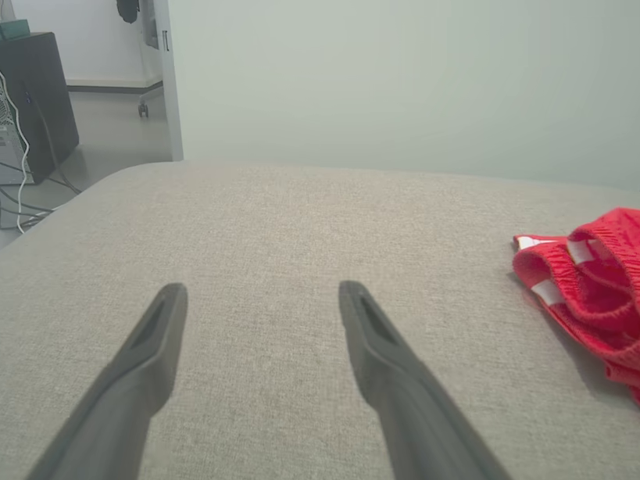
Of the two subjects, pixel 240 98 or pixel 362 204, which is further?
pixel 240 98

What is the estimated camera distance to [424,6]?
64.8cm

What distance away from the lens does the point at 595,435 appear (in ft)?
0.722

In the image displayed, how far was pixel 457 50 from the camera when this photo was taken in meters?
0.686

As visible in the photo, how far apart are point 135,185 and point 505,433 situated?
42.8 cm

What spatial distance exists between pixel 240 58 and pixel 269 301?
0.564m

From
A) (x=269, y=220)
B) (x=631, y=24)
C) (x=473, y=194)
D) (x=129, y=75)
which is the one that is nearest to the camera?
(x=269, y=220)

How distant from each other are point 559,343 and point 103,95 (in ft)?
9.983

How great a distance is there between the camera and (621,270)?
261 mm

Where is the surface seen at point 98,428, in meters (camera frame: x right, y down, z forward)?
(-0.036, 0.031, 0.059)

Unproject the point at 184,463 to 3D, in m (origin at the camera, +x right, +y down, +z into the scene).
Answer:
(-0.069, 0.114, 0.188)

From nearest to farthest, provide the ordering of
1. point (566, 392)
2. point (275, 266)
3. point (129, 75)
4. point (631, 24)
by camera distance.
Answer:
1. point (566, 392)
2. point (275, 266)
3. point (631, 24)
4. point (129, 75)

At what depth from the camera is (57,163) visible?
160.4 centimetres

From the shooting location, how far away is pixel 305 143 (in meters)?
0.778

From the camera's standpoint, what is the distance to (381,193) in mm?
447

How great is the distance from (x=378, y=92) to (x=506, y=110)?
23.3 centimetres

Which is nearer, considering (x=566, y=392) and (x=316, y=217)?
(x=566, y=392)

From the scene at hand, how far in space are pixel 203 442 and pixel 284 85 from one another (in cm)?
65.2

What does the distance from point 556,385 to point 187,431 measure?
8.40 inches

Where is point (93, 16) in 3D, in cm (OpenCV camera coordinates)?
(-141.7, -141.1, 223.1)

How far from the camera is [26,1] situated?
2.163 metres

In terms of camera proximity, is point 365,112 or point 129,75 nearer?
point 365,112

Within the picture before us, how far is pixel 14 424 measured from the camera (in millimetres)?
192
